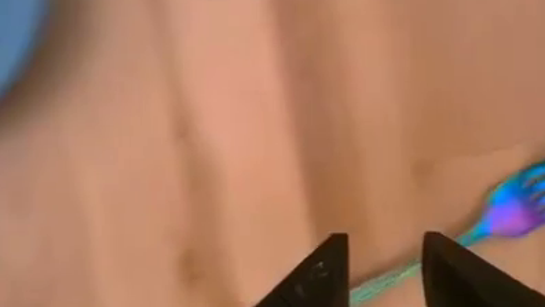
At what distance from the camera does the spot at (x=315, y=291) appear?
7.3 centimeters

Find the real distance, not the image one, between the spot at (x=0, y=47) and the spot at (x=315, y=291).
16.7 centimeters

How far do you reckon the spot at (x=18, y=249) is from the spot at (x=59, y=212)?
2.4 centimeters

Where along the depth axis is the spot at (x=135, y=201), counting from the camera?
19.5 centimeters

What's the depth to the spot at (x=18, y=249)?
20.1 centimeters

